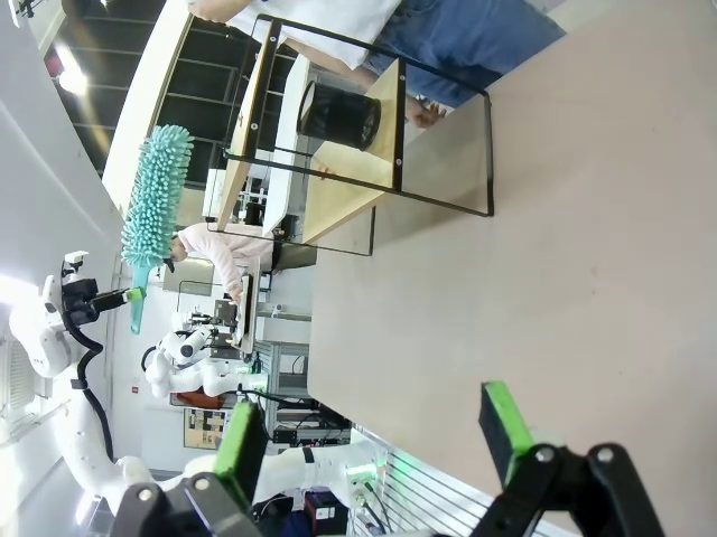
**So how far is the point at (298, 407) from the point at (492, 348) (mm)? Answer in a sentence.**
The distance of the point at (298, 407) from the point at (492, 348) is about 2386 millimeters.

**Estimate how far from the lens the point at (59, 163) is. Give it in mm. Answer in a sentence.**
The estimated depth of the point at (59, 163) from the camera is 2611 millimeters.

**Is the point at (44, 358) at less than 300 millimeters from the camera?**
No.

**Tell me the distance from the viewpoint to the point at (653, 486). Give it in mm. Answer in a sentence.**
From where the picture was taken, the point at (653, 486) is about 261 millimeters away.

**In this picture, how far from the camera is the point at (298, 407) (mm)? Answer in a sentence.**
Relative to the camera, the point at (298, 407) sits at a depth of 2671 millimeters.

**How far back from the lens is the point at (33, 145) (mm)? Answer in a sentence.**
The z-distance from the camera to the point at (33, 145) is 2079 millimeters.

**Tell me which of the point at (492, 348) and the point at (472, 510) is more distant from the lens. Answer in a sentence.**
Between the point at (492, 348) and the point at (472, 510), the more distant from the lens is the point at (472, 510).

**If you measured straight from the point at (59, 163) to the point at (472, 510) with a ruler, what would you get (mm)? Answer in a sentence.**
The distance from the point at (59, 163) to the point at (472, 510) is 3611 millimeters.

